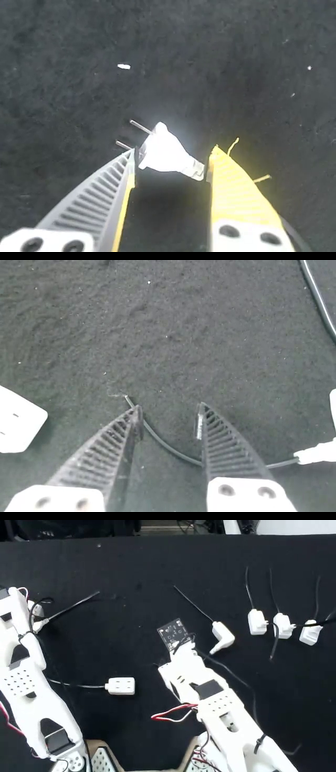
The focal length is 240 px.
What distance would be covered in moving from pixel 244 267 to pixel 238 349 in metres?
0.068

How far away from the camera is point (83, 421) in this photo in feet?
0.521

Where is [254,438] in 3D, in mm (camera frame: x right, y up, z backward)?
(60, -38, -160)

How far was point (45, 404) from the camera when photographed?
0.160m

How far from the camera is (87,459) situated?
0.091 metres

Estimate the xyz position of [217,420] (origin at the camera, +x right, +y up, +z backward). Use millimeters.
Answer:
(26, -18, -116)

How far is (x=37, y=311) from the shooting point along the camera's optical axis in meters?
0.174

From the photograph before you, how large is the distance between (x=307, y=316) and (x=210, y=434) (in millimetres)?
138

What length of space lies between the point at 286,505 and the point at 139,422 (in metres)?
0.072

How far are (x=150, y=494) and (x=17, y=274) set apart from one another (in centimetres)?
18.5

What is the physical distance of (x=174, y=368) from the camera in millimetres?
169

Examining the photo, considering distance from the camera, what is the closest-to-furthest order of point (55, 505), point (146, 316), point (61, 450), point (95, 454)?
point (55, 505), point (95, 454), point (61, 450), point (146, 316)

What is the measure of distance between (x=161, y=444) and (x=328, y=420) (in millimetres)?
116

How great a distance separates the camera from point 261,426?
0.533ft

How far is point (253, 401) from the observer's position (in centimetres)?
16.6

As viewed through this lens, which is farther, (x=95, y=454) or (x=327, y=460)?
(x=327, y=460)

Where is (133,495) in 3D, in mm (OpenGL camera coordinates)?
(-20, -71, -150)

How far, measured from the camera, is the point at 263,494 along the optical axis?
7.5cm

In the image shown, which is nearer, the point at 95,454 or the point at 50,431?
the point at 95,454

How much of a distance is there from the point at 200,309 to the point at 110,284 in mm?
70

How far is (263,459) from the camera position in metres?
0.157

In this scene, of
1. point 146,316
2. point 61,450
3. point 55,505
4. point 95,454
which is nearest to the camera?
point 55,505

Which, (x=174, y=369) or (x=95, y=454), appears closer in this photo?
(x=95, y=454)
